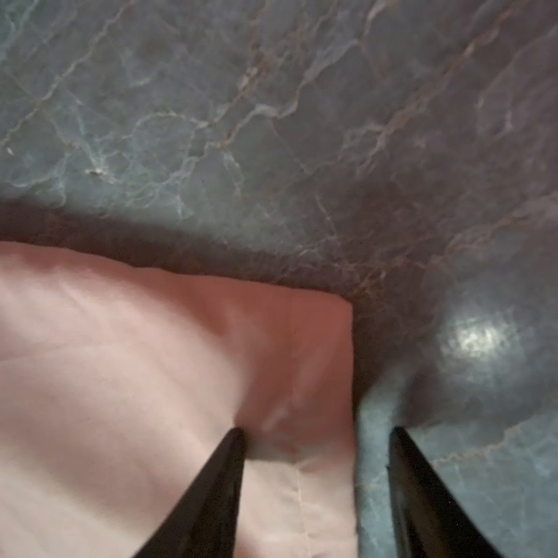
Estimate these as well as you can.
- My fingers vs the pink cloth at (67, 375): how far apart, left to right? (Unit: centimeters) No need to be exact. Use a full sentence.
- The left-right offset of the pink cloth at (67, 375) with respect to the end effector is 8 centimeters to the left.
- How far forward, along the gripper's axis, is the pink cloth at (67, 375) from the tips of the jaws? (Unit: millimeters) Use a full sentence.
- To be level with the pink cloth at (67, 375), the gripper must still advance 16 millimeters.
